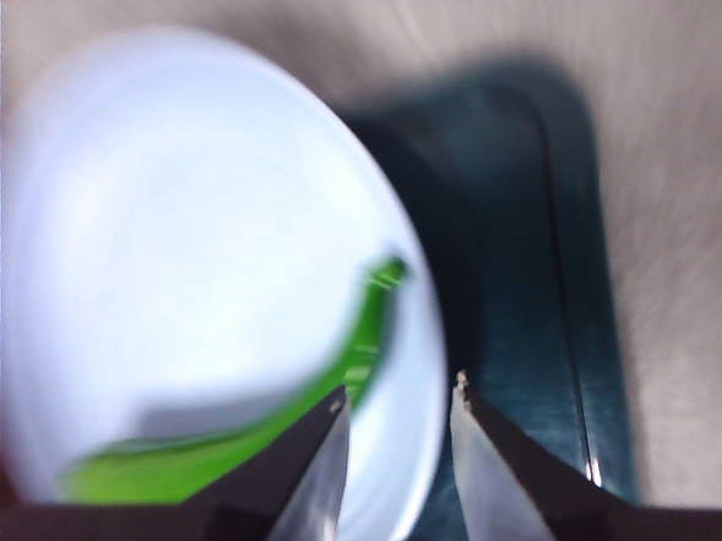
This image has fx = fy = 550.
Prompt: Would swinging the camera left bring the dark tray at <486, 156> closer to the middle of the image?
A) yes
B) no
Response: B

Prompt: If this photo were printed on thin paper, held up to a light and viewed from the back, on which side would the plate at <200, 220> be: left or right?
A) left
B) right
Response: B

Prompt: If I flick the plate at <200, 220> sideways toward whichever left-or-right border of the image is closest, does it go right or left?
A) left
B) right
Response: A

Prompt: If a curtain were drawn across the photo starting from the right edge, would the dark tray at <486, 156> be hidden before the centre is?
A) no
B) yes
Response: B

Prompt: To make the centring error on the pepper at <164, 469> worse, should the camera be rotated left or right?
A) right
B) left
Response: A

